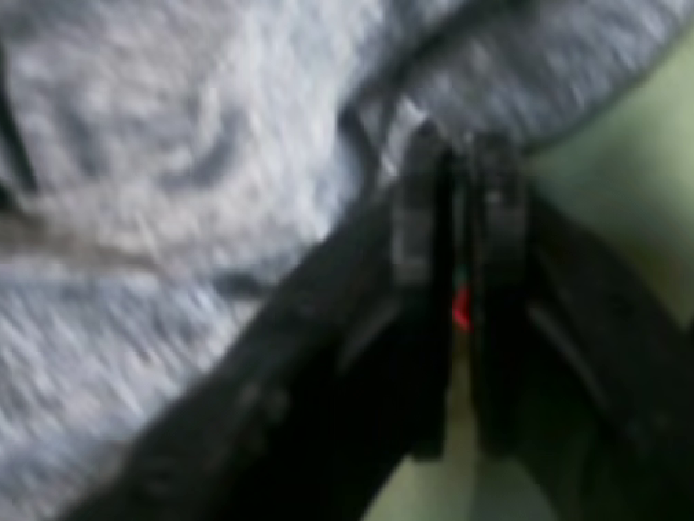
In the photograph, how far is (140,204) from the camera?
0.496 ft

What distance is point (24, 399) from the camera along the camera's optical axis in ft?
0.481

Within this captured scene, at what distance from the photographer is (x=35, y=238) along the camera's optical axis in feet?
0.489

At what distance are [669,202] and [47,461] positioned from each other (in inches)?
5.48

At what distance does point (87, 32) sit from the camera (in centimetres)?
16.0

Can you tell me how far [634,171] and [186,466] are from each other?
0.133m

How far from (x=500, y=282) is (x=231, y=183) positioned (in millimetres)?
73

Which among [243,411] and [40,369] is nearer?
[243,411]

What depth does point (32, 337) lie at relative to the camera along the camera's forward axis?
147mm

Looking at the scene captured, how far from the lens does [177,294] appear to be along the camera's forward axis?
142mm

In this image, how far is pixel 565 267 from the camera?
8.6 centimetres

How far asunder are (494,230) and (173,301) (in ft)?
0.242

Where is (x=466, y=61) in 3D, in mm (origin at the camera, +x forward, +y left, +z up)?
(138, -23, 38)

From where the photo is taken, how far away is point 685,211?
0.165m

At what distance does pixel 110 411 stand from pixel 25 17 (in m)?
0.081

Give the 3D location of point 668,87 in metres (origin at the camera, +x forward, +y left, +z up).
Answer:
(0.167, -0.076, 0.041)

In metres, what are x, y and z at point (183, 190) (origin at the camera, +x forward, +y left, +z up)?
(0.150, 0.030, 0.014)

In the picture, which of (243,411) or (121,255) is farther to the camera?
(121,255)

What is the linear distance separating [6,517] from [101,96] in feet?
0.265

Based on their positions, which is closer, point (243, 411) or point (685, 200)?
point (243, 411)

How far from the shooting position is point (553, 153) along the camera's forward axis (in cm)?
16.5
